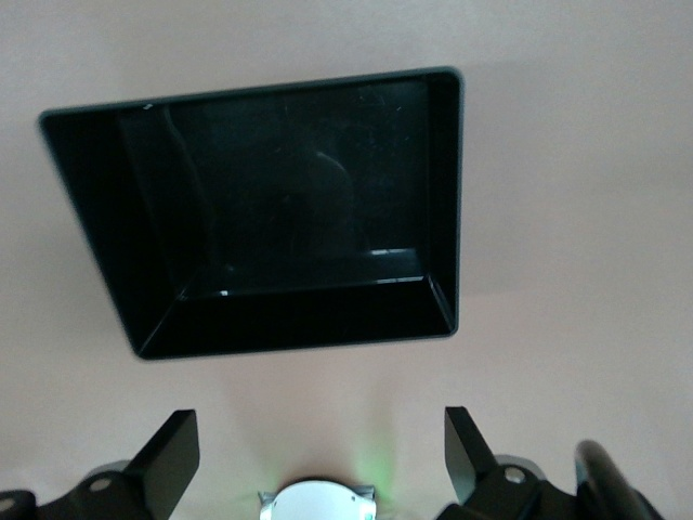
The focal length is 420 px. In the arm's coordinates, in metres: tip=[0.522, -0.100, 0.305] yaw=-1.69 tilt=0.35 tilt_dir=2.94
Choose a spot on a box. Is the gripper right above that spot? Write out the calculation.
Box: pixel (271, 217)
Spot straight below the gripper: (343, 187)
Offset right in the picture ≈ -0.080 m
Offset up in the picture ≈ -0.034 m
Picture right, in the arm's axes = (cos(yaw), sin(yaw)) = (cos(-1.69), sin(-1.69)) = (-0.119, -0.993)
Picture up, in the arm's axes = (-sin(yaw), cos(yaw)) = (0.993, -0.119)
Move = offset right × picture right + offset up × picture up = -0.080 × (-0.119, -0.993) + (-0.034) × (0.993, -0.119) = (-0.024, 0.083) m
New position = tip + move = (0.522, -0.100) + (-0.024, 0.083) = (0.498, -0.017) m
Length of the move = √((-0.024)² + 0.083²) = 0.086 m
Lined up (within 0.02 m)? 0.086 ≥ 0.02, so no
